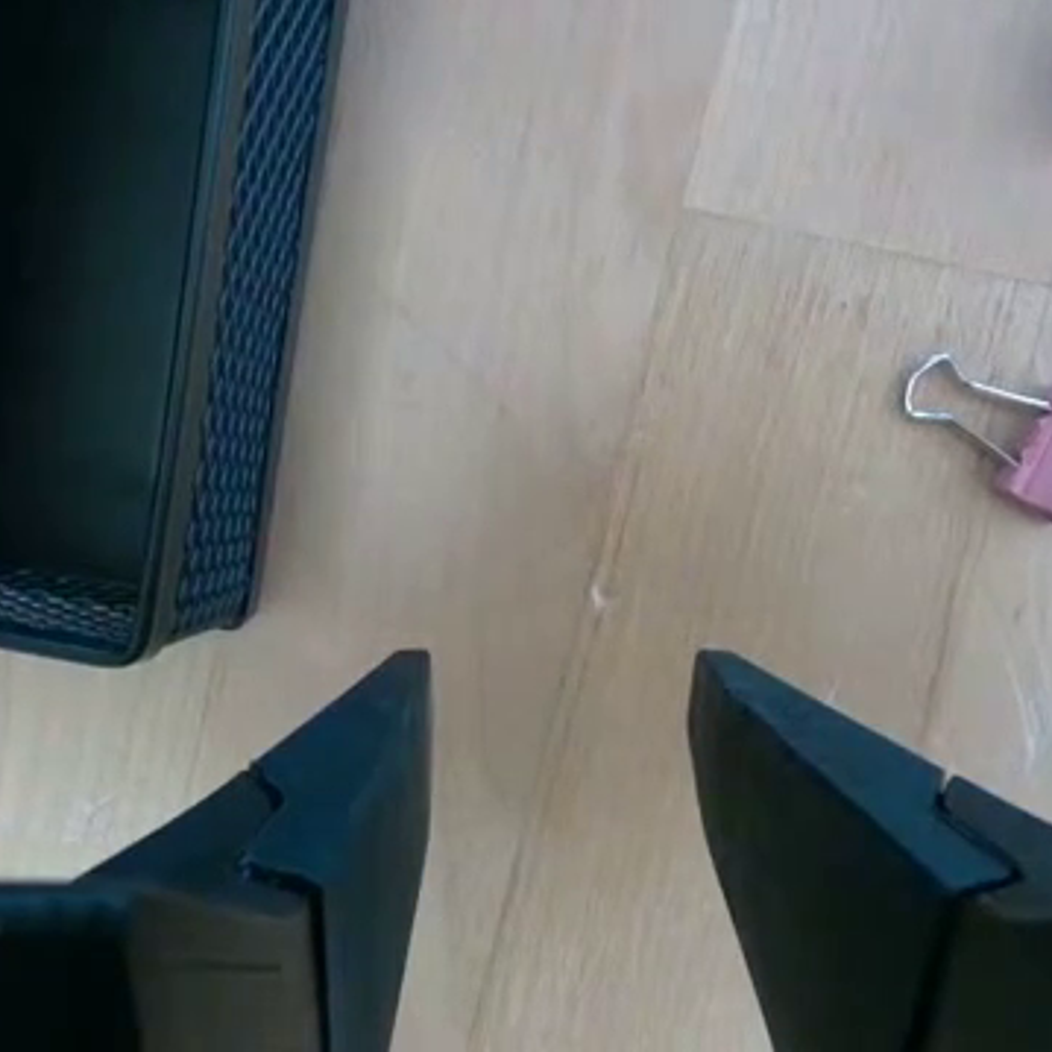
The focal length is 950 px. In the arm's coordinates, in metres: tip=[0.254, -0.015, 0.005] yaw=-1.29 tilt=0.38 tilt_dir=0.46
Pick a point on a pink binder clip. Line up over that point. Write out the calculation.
Pink binder clip: pixel (1030, 432)
Spot straight below the gripper: (536, 681)
Error right in the image ≈ 0.064 m
Error up in the image ≈ 0.033 m
Image right, in the arm's axes = (cos(yaw), sin(yaw)) = (cos(-1.29), sin(-1.29)) = (0.277, -0.961)
Image up, in the arm's axes = (-sin(yaw), cos(yaw)) = (0.961, 0.277)
Move = error right * image right + error up * image up = 0.064 * (0.277, -0.961) + 0.033 * (0.961, 0.277) = (0.049, -0.052) m
New position = tip + move = (0.254, -0.015) + (0.049, -0.052) = (0.303, -0.067) m
Length of the move = sqrt(0.049^2 + (-0.052)^2) = 0.071 m
Lined up before moving (within 0.02 m)? 0.071 >= 0.02, so no
